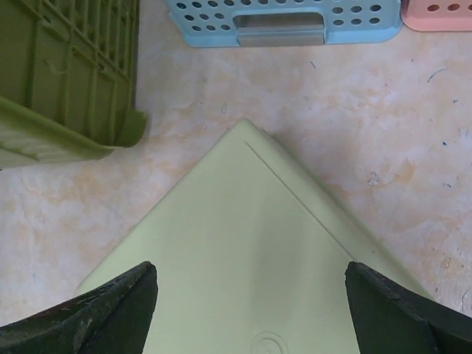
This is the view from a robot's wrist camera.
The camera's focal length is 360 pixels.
The fingertips would draw level with the blue container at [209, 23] after a forward move of 10.0 in.
The remaining forward travel before the fingers are even with the pink perforated basket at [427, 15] is 9.1 in.
To center on the pink perforated basket, the arm must translate right.
Measured left/right from the fingertips, the blue container sits 1.7 in to the left.
